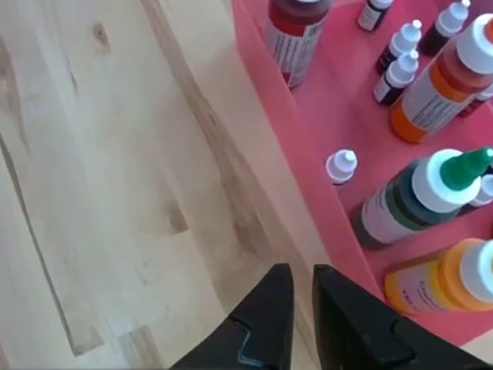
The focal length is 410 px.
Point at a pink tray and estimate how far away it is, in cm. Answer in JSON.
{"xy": [327, 117], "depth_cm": 29.4}
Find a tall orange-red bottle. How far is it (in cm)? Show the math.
Position in the image: (462, 72)
Opposite edges: (449, 44), (487, 87)
Span in pixels = sqrt((487 - 449)**2 + (87 - 44)**2) = 57 px
True span ~ 3.2 cm
Distance from the camera = focal length * true span / span in pixels = 410 * 3.2 / 57 = 23.0 cm
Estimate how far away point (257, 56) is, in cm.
25.0
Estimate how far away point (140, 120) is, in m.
0.27
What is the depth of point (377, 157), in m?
0.29
